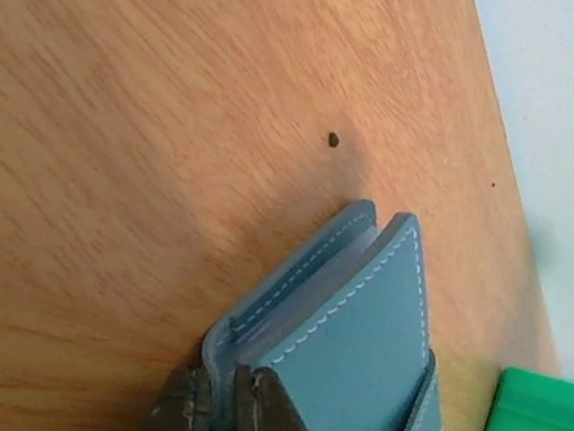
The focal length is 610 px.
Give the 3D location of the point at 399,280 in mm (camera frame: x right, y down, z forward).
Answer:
(23, 13, 131)

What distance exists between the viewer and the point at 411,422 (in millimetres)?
138

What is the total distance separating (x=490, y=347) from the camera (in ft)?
1.104

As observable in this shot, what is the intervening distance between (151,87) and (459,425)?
0.260 metres

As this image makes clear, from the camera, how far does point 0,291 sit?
0.069 m

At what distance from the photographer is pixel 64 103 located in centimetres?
7.3

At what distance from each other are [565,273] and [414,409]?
34.9 cm

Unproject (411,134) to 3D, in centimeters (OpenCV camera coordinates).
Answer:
(3.6, -2.4, 18.4)

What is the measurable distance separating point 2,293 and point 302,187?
73 millimetres

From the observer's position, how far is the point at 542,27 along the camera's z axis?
23.2cm

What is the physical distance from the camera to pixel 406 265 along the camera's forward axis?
0.133 meters

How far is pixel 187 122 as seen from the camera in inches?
3.70

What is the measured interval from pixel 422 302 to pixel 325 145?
4.2 cm

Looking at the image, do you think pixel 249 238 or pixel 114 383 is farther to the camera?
pixel 249 238

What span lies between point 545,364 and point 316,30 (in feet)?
1.733

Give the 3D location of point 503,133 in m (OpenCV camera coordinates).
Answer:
(0.100, -0.039, 0.293)

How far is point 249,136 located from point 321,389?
0.047 meters

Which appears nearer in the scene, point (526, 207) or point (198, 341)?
point (198, 341)

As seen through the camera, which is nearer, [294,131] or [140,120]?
[140,120]

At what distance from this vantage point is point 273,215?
0.397ft

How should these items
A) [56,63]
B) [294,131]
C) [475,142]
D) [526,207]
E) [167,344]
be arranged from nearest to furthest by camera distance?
[56,63] → [167,344] → [294,131] → [475,142] → [526,207]

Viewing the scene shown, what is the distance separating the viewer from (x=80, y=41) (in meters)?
0.073

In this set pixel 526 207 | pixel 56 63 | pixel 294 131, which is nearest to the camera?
pixel 56 63
